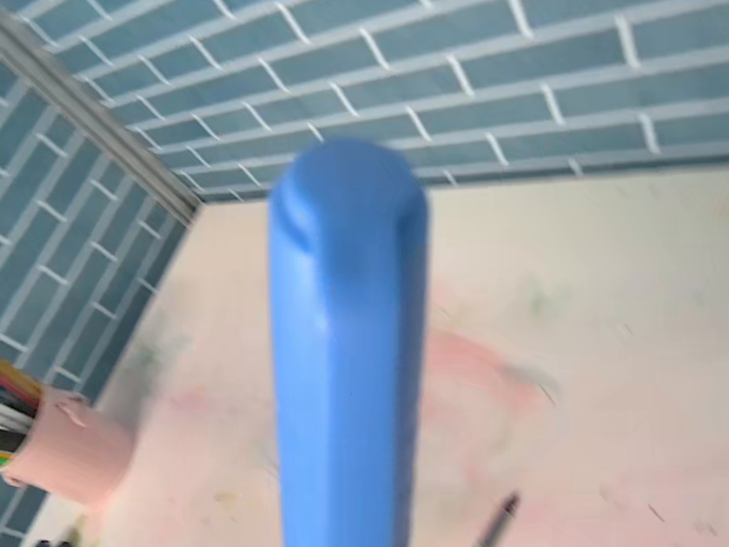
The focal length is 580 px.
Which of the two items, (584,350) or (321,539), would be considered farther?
(584,350)

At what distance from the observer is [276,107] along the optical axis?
61.3 centimetres

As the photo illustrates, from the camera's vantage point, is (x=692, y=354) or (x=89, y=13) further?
(x=89, y=13)

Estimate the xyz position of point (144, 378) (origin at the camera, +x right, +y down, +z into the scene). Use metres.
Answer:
(-0.268, 0.121, 0.692)

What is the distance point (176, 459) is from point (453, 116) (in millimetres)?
415

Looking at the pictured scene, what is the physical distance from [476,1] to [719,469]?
327 mm

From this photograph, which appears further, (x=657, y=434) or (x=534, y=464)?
(x=534, y=464)

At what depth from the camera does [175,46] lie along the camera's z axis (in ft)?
1.954

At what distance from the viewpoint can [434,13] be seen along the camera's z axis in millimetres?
456

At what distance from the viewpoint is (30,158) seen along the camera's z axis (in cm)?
69.6

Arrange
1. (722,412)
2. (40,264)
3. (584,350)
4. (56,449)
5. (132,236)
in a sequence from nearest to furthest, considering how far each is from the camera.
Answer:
(722,412), (584,350), (56,449), (40,264), (132,236)

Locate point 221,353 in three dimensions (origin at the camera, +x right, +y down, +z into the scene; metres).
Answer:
(-0.162, 0.086, 0.646)

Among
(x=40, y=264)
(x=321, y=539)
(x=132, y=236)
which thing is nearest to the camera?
(x=321, y=539)

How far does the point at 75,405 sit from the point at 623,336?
51.1cm

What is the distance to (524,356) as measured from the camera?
0.460 metres

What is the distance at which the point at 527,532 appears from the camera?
1.267 feet

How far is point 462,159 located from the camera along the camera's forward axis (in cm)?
57.4

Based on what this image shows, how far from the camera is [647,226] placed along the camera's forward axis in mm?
472

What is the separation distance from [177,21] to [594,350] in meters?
0.462

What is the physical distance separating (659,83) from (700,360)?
0.182m

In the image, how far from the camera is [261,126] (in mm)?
649

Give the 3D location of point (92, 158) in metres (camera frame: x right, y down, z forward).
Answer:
(-0.358, -0.138, 0.757)

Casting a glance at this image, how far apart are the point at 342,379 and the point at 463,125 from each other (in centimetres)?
51.4
